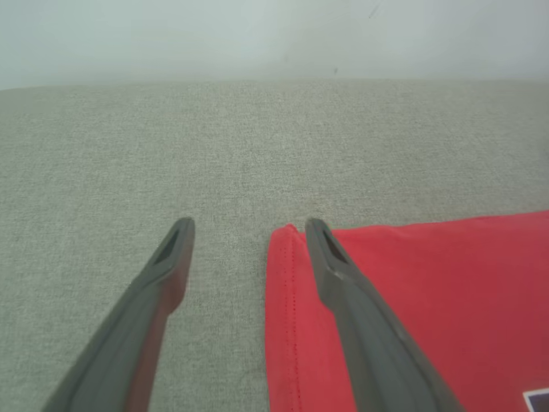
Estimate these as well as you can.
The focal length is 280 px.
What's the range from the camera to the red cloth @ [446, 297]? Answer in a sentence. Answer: By my estimate, the red cloth @ [446, 297] is 18.4 centimetres from the camera.
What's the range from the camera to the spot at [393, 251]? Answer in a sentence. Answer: By my estimate, the spot at [393, 251] is 19.6 centimetres from the camera.
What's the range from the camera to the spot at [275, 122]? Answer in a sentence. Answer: By my estimate, the spot at [275, 122] is 25.8 centimetres from the camera.
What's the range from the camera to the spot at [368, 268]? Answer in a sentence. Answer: By my estimate, the spot at [368, 268] is 18.6 centimetres from the camera.
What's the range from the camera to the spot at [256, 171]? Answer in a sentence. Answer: By my estimate, the spot at [256, 171] is 22.1 centimetres from the camera.
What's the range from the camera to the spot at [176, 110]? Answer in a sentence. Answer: By my estimate, the spot at [176, 110] is 25.6 centimetres from the camera.
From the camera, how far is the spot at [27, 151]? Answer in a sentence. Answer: The camera sees the spot at [27, 151] at a depth of 21.3 centimetres.
